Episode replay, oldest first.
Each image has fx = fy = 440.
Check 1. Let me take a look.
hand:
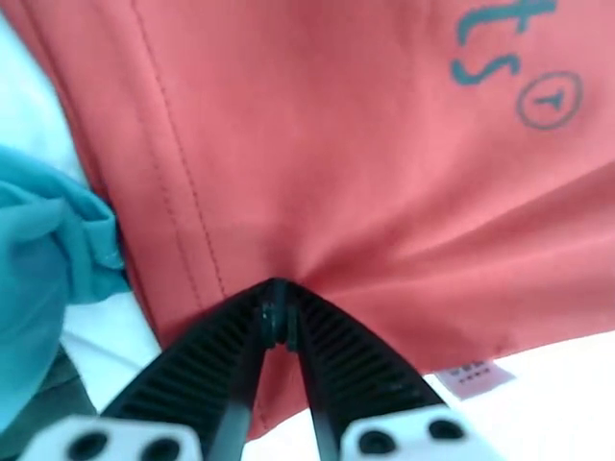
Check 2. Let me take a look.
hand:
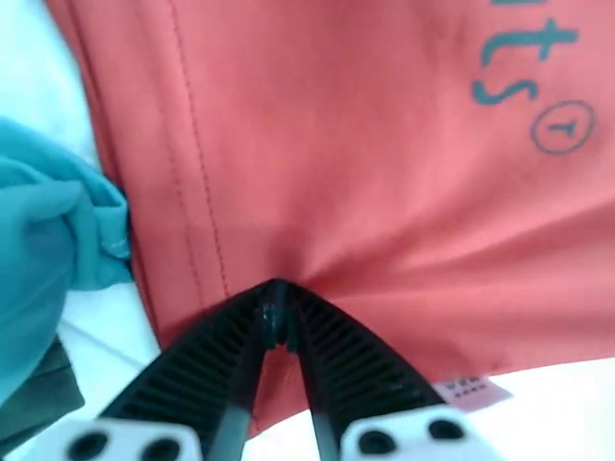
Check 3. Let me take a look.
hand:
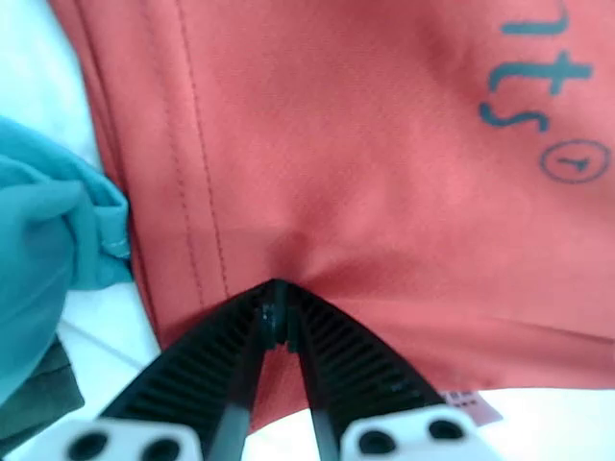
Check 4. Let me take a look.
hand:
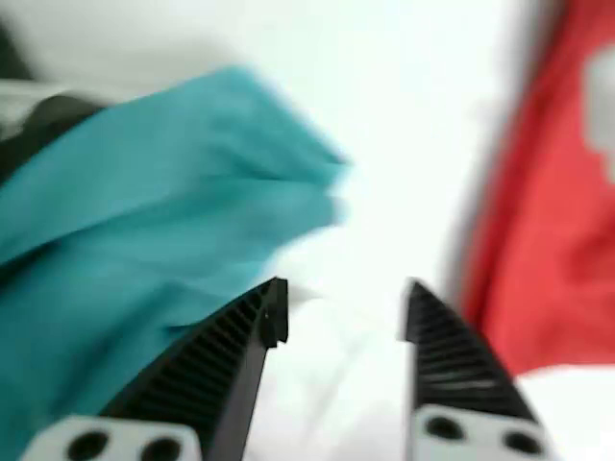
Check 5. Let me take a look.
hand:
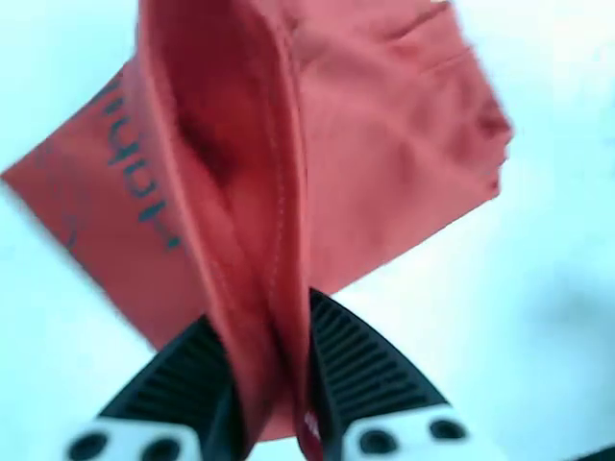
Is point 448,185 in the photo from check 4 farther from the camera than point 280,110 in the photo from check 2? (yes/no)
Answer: Yes
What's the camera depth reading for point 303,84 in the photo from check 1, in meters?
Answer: 0.101
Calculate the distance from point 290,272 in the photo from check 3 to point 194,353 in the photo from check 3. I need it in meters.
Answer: 0.037
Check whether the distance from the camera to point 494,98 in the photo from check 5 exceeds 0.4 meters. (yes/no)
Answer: No
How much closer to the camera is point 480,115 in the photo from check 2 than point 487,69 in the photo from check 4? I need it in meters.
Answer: 0.047
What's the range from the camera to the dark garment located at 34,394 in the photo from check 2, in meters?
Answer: 0.120
